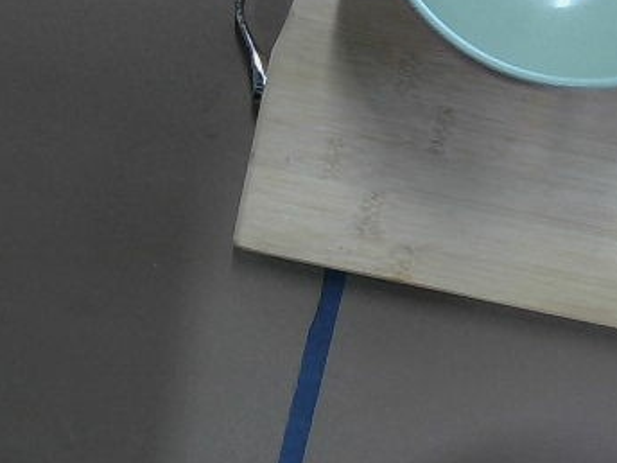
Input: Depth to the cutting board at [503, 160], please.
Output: around 328 millimetres
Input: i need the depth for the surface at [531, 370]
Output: around 344 millimetres
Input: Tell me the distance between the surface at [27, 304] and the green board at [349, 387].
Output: I'd need a view that shows the green board, and this one doesn't.
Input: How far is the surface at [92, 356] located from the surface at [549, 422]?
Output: around 190 millimetres
